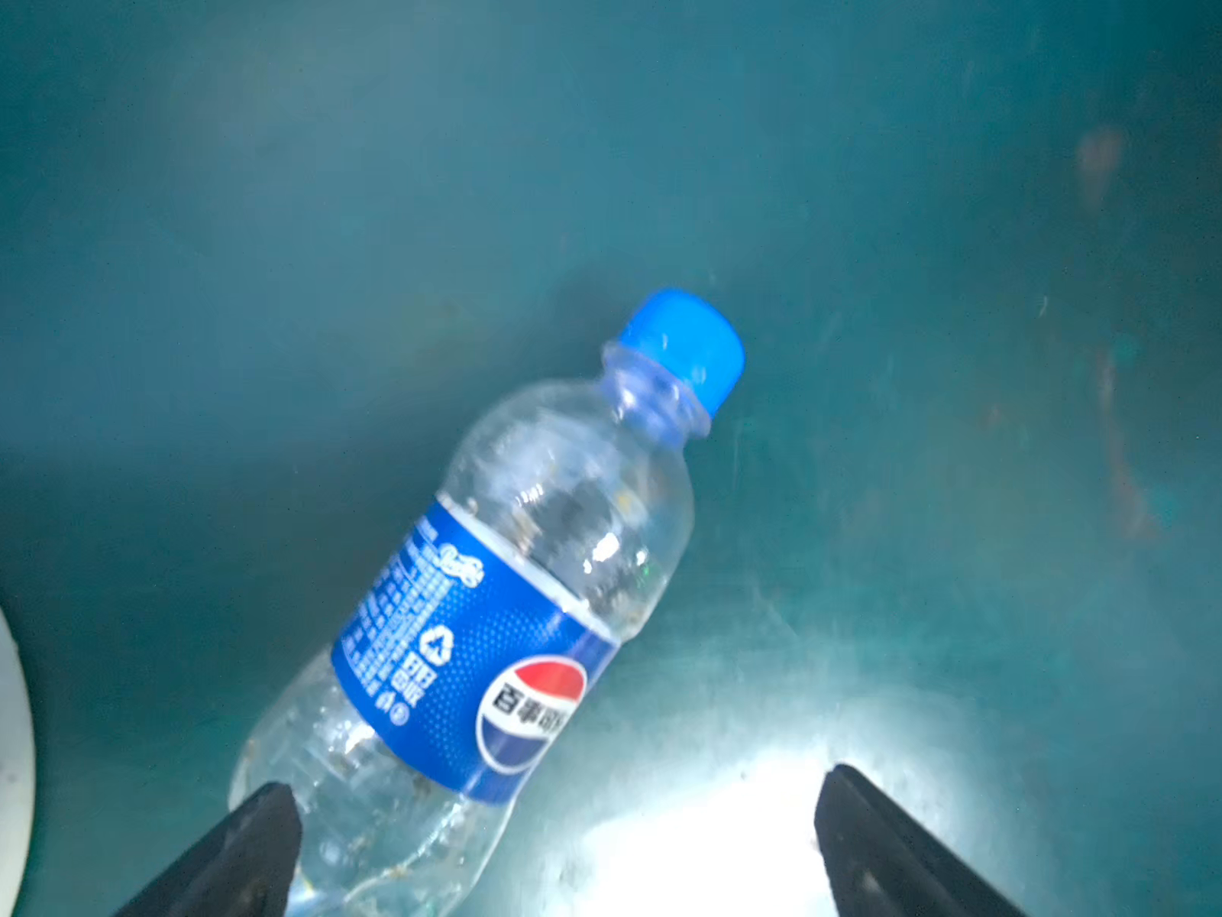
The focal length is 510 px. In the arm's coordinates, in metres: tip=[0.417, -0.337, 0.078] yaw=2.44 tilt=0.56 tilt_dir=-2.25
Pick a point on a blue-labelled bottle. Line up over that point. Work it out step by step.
Blue-labelled bottle: at (410, 730)
Going straight down, the gripper lands at: (552, 762)
Gap right in the image ≈ -0.028 m
Gap up in the image ≈ 0.008 m
Image right, in the arm's axes = (cos(yaw), sin(yaw)) = (cos(2.44), sin(2.44)) = (-0.764, 0.645)
Image up, in the arm's axes = (-sin(yaw), cos(yaw)) = (-0.645, -0.764)
Move = gap right × image right + gap up × image up = -0.028 × (-0.764, 0.645) + 0.008 × (-0.645, -0.764) = (0.016, -0.024) m
New position = tip + move = (0.417, -0.337) + (0.016, -0.024) = (0.433, -0.361) m
Distance to move = √(0.016² + (-0.024)²) = 0.029 m
Lined up before the move (within 0.02 m)? 0.029 ≥ 0.02, so no
